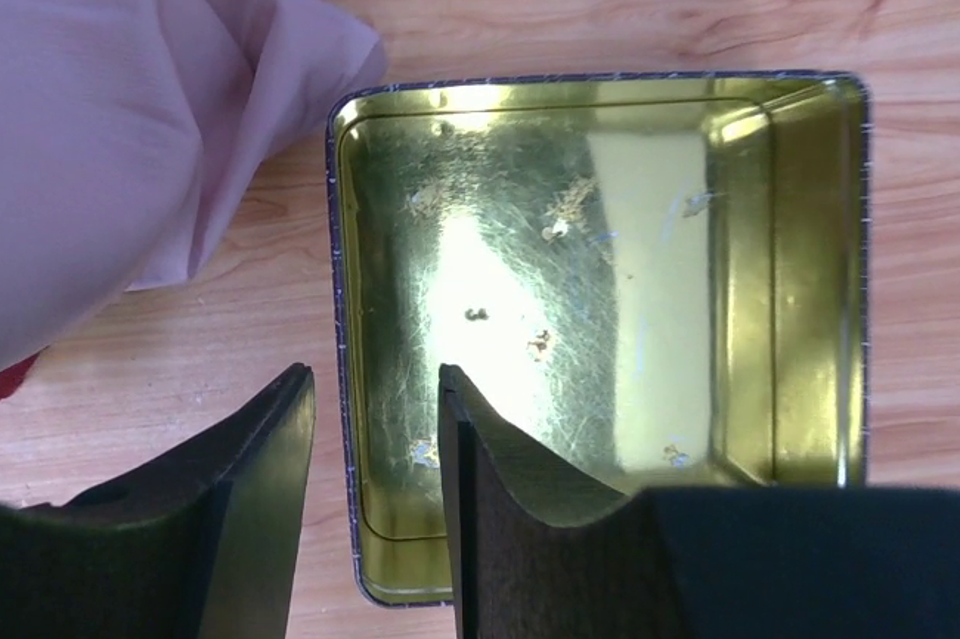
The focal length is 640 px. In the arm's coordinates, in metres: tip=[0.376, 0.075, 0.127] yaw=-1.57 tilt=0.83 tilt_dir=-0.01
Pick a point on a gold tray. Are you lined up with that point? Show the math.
Gold tray: at (600, 226)
Going straight down, the gripper lands at: (383, 336)
Error right in the image ≈ 0.086 m
Error up in the image ≈ 0.044 m
Image right, in the arm's axes = (cos(yaw), sin(yaw)) = (cos(-1.57), sin(-1.57)) = (0.001, -1.000)
Image up, in the arm's axes = (-sin(yaw), cos(yaw)) = (1.000, 0.001)
Move = error right · image right + error up · image up = 0.086 · (0.001, -1.000) + 0.044 · (1.000, 0.001) = (0.044, -0.086) m
Target = tip + move = (0.376, 0.075) + (0.044, -0.086) = (0.420, -0.011) m
Distance to move = √(0.044² + (-0.086)²) = 0.097 m
Lined up (within 0.02 m)? 0.097 ≥ 0.02, so no
